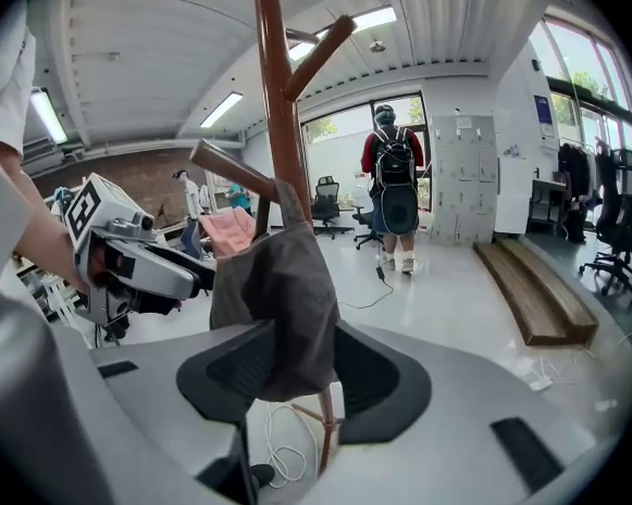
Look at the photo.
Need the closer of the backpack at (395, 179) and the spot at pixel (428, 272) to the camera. the backpack at (395, 179)
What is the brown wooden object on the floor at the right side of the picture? A set of low steps
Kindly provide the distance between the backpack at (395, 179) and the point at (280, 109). 1.52 m
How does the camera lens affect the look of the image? The wide-angle lens bends straight lines and leaves the corners dark.
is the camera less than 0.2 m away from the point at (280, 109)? yes
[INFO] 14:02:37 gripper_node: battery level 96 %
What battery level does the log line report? 96 %
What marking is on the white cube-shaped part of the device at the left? It has a black-and-white square marker pattern on it.
